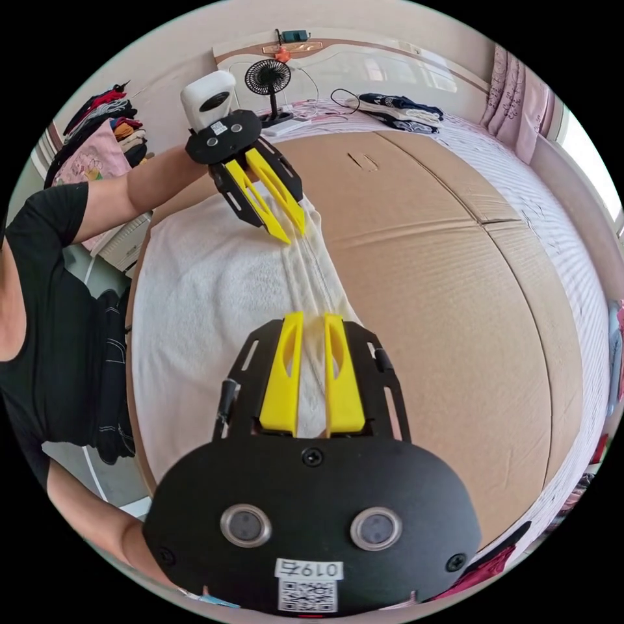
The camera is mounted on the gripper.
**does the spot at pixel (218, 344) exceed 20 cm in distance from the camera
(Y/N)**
Y

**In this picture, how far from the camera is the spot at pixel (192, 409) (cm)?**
Depth: 25.6 cm.

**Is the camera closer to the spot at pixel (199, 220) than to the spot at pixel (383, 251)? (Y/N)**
N

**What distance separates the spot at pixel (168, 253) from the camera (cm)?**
The depth is 36.9 cm.

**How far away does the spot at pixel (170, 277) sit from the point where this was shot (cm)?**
Around 34.6 cm.

